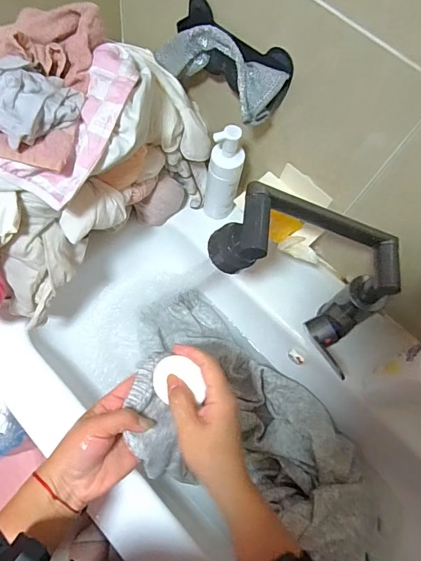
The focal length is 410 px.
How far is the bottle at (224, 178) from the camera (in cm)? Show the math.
Edges: (232, 124), (216, 220)
Physical span ≈ 13.5 cm
Span in pixels = √((232 - 216)² + (220 - 124)²) = 97 px
Distance = focal length × physical span / span in pixels = 410 × 13.5 / 97 = 57.1 cm
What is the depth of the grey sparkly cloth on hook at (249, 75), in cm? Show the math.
Edges: (165, 43), (271, 113)
Physical span ≈ 15.6 cm
Span in pixels = √((271 - 165)² + (113 - 43)²) = 127 px
Distance = focal length × physical span / span in pixels = 410 × 15.6 / 127 = 50.4 cm
